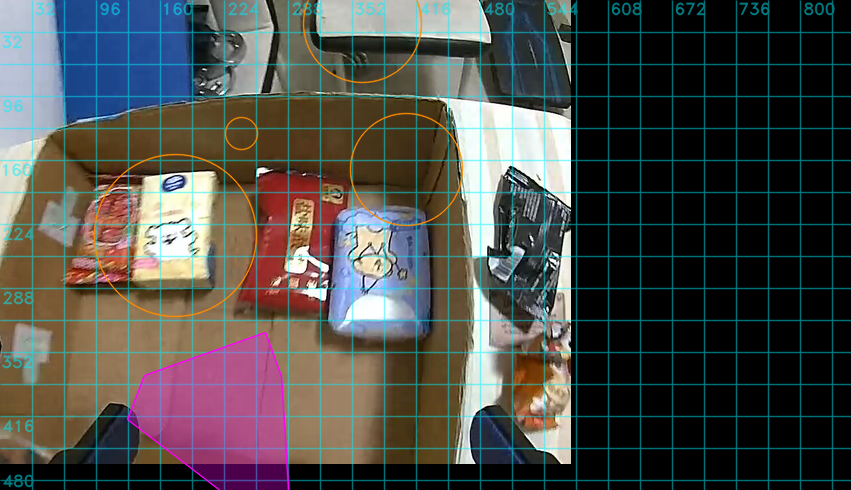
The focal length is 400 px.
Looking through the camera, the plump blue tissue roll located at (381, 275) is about 27.5 cm away.
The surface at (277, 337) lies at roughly 30.1 cm from the camera.
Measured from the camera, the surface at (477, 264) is 30.1 cm away.
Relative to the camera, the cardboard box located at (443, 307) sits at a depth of 23.0 cm.
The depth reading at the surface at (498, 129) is 34.1 cm.
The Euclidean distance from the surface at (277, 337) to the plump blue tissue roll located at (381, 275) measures 9.4 cm.
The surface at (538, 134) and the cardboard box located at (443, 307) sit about 23.6 cm from each other.
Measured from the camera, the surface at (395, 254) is 27.7 cm away.
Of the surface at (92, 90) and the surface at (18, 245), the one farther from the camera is the surface at (92, 90).
